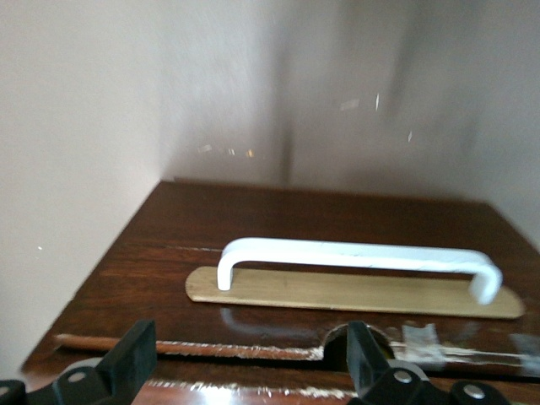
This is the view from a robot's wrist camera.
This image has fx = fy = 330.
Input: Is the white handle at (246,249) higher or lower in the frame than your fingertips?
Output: higher
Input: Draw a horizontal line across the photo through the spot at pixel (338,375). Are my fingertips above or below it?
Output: above
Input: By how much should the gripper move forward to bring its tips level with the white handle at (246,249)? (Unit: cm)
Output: 1.7 cm
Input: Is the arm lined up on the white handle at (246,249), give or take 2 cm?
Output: no
